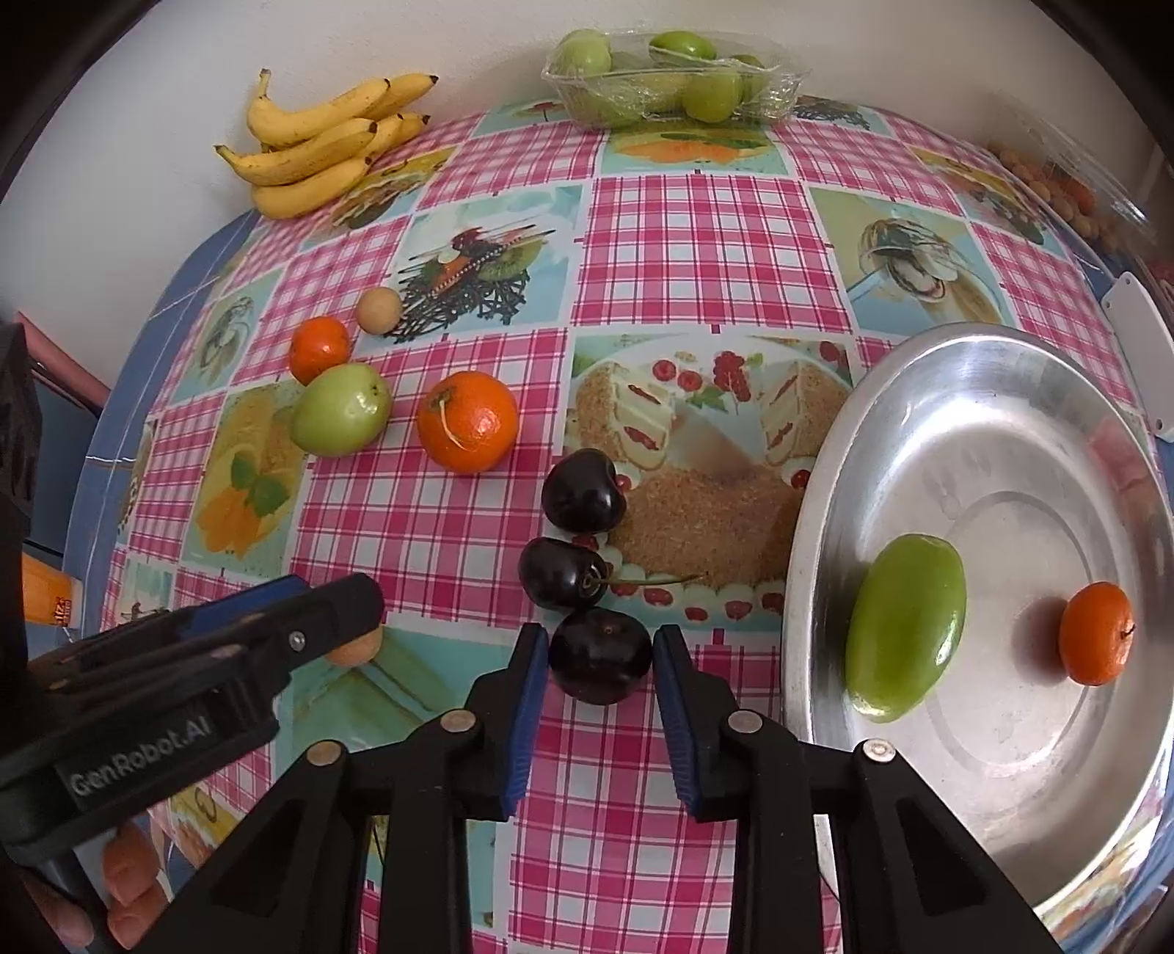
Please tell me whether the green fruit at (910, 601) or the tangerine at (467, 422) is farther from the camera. the tangerine
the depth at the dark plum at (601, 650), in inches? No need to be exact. 5 inches
